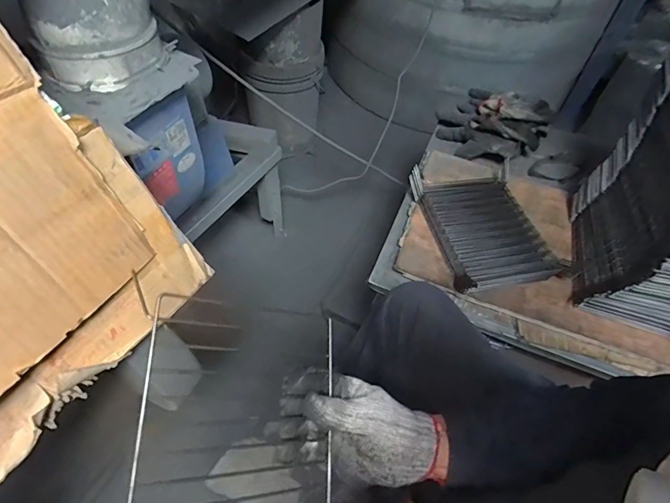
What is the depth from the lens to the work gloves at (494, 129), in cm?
99.7
